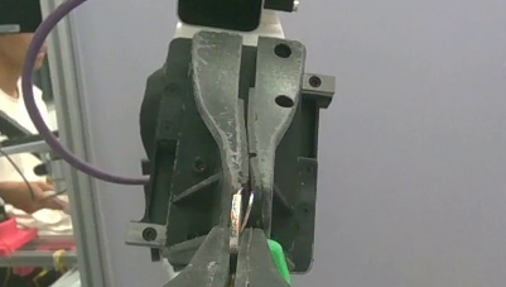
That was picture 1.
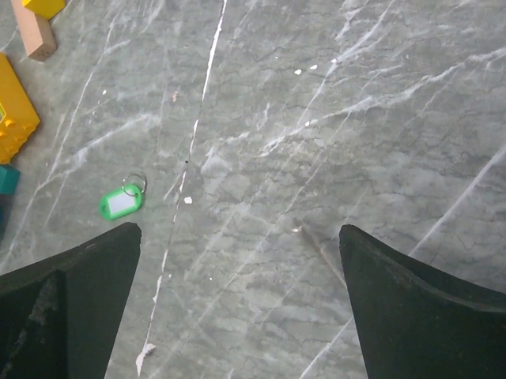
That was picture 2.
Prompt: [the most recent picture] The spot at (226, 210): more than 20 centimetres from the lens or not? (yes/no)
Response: Yes.

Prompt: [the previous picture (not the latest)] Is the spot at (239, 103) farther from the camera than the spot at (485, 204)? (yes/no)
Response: No.

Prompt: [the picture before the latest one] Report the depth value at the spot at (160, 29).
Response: 72.1 centimetres.

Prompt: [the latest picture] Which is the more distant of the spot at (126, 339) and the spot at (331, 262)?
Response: The spot at (126, 339).

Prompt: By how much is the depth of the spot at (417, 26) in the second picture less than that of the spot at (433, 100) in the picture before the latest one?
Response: 49.0 centimetres.

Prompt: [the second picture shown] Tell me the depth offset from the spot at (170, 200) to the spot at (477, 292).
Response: -18.9 centimetres.

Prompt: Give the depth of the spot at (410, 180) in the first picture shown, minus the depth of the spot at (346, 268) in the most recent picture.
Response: 57.2 centimetres.

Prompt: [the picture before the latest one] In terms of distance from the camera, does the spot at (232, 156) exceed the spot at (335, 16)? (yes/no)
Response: No.

